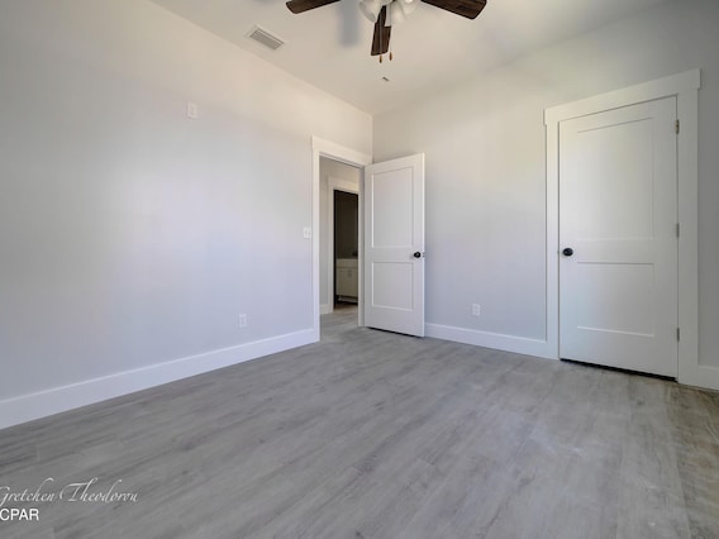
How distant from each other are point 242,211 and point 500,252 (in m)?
2.49

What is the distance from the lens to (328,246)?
522cm

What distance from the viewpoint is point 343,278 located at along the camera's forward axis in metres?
6.62

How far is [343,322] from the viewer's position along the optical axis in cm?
453

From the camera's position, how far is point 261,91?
9.56ft

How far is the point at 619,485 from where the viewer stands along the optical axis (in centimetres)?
128

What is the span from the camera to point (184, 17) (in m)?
2.38

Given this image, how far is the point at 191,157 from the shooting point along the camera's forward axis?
8.07 feet

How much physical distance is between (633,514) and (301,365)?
215cm

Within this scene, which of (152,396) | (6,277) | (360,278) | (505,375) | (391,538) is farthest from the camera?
(360,278)

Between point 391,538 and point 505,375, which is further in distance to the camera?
point 505,375

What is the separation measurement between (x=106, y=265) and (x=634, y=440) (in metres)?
3.20

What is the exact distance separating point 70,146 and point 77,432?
168 centimetres

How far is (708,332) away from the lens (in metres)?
2.22

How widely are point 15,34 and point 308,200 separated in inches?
86.9

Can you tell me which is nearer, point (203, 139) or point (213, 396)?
point (213, 396)

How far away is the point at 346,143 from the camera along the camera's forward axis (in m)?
3.80

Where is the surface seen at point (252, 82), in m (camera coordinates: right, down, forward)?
(-0.98, -1.70, 2.84)

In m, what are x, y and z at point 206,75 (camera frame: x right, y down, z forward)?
(-1.25, -1.58, 2.54)

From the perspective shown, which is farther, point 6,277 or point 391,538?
point 6,277

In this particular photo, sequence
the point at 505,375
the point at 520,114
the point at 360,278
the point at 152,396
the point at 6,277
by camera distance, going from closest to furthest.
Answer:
the point at 6,277
the point at 152,396
the point at 505,375
the point at 520,114
the point at 360,278

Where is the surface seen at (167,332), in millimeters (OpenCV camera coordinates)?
(-1449, 473, 2346)

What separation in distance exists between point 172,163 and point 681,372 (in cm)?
403
